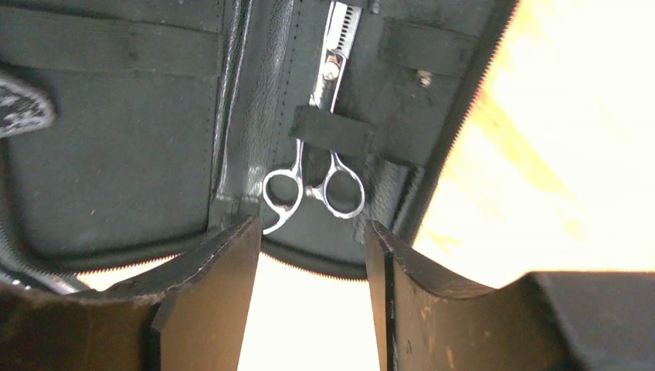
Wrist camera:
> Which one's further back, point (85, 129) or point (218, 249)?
point (85, 129)
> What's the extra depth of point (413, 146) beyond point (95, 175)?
2.5 cm
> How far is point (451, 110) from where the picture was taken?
16.4 cm
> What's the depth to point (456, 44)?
14.9 cm
